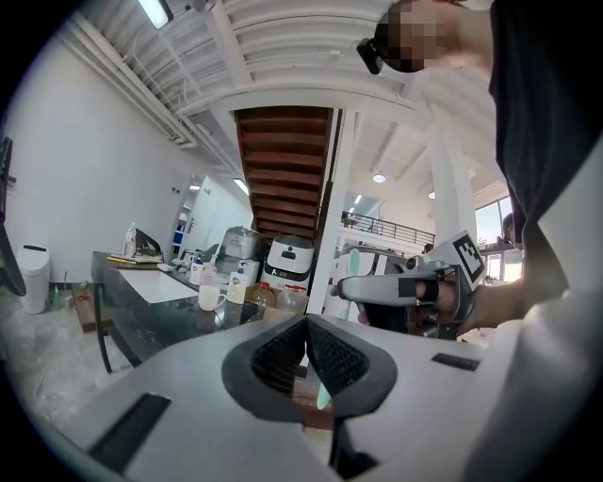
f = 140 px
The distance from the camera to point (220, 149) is 2.0 metres.
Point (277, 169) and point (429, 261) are 2.2 metres apart.
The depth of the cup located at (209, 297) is 0.5 metres.
